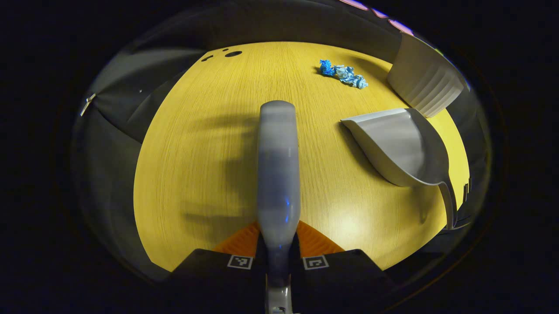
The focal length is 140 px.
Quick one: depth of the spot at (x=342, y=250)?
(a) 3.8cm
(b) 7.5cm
(b) 7.5cm

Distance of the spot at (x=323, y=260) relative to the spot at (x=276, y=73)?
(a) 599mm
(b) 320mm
(b) 320mm

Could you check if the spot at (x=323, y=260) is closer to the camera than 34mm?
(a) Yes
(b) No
(b) No

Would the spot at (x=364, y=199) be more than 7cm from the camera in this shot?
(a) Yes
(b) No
(a) Yes

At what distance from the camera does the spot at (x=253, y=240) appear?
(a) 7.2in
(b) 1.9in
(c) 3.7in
(c) 3.7in

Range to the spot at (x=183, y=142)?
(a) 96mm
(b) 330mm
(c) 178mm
(c) 178mm

